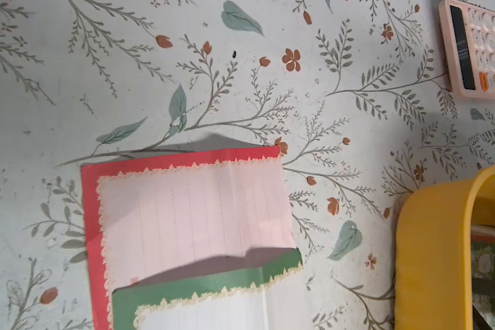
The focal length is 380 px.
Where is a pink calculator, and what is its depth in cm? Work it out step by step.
Pixel: (485, 50)
Edge pixels: (478, 6), (488, 99)
Span in pixels = sqrt((488 - 478)**2 + (99 - 6)**2) = 94 px
Actual span ~ 8.4 cm
Depth = focal length * actual span / span in pixels = 380 * 8.4 / 94 = 34.0 cm
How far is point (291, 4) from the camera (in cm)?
27.2
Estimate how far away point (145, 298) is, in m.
0.191
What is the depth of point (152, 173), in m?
0.205
